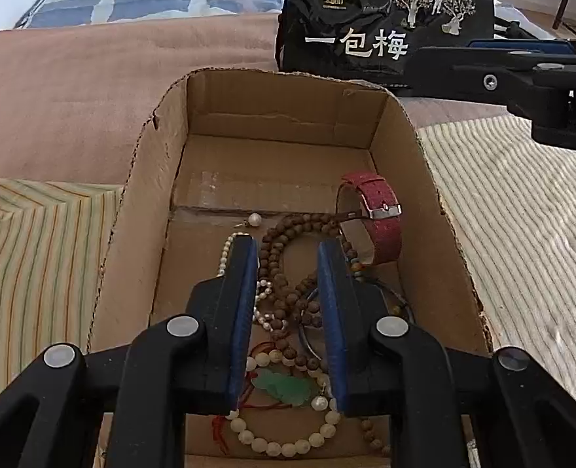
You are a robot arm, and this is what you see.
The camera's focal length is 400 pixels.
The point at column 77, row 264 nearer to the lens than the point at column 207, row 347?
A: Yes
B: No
B

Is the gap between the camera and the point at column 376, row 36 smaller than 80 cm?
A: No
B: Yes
B

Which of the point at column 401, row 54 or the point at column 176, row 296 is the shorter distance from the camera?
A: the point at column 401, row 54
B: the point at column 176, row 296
B

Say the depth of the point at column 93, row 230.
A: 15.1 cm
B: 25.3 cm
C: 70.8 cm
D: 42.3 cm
B

